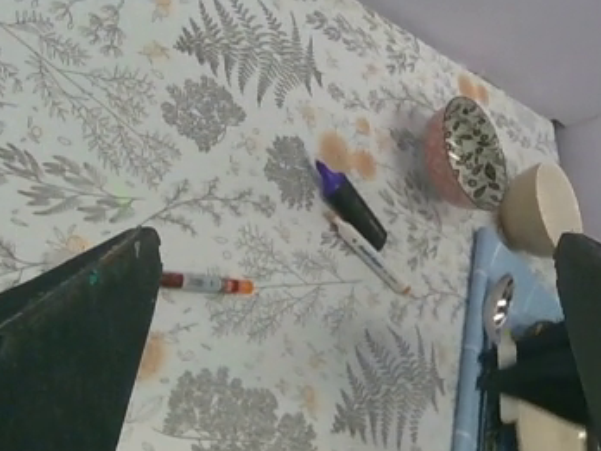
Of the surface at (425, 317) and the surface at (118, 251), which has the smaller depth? The surface at (118, 251) sits closer.
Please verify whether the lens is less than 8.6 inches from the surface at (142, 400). no
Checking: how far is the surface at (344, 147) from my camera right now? It's roughly 23.4 inches from the lens.
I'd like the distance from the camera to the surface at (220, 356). I'd estimate 17.8 inches.
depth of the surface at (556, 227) 30.3 inches from the camera.
